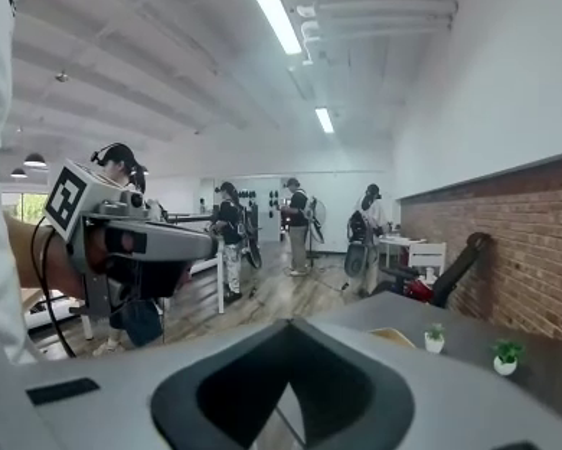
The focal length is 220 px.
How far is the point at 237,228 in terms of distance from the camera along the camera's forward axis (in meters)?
2.913

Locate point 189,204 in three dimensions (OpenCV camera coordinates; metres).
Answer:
(-2.201, -0.487, 5.009)

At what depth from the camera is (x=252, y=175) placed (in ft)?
17.195

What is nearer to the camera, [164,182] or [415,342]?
[415,342]

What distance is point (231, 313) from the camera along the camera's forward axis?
236.6 centimetres

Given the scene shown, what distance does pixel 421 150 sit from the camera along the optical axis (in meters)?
2.576

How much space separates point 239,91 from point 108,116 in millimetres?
3036

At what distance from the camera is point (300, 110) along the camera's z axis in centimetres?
434.3

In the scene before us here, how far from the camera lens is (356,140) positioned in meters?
4.697

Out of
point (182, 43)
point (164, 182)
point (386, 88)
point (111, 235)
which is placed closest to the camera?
point (111, 235)

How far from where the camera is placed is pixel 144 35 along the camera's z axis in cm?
199.8

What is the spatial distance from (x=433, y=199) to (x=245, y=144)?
4.414 meters

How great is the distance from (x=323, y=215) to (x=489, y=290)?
4037 mm

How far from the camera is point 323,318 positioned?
81.4cm

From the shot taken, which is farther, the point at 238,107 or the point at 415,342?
the point at 238,107

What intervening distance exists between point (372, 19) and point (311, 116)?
334.0cm

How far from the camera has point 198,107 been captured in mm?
4167

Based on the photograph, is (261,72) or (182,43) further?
(261,72)

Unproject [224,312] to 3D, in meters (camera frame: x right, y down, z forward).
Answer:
(-0.655, 1.002, 2.384)

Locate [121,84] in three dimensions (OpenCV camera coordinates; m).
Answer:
(-2.914, -2.482, 2.996)

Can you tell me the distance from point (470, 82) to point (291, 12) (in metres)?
1.642

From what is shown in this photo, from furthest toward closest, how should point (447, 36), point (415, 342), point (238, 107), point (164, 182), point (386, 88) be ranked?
point (164, 182), point (238, 107), point (386, 88), point (447, 36), point (415, 342)

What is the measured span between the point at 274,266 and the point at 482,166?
384.9cm
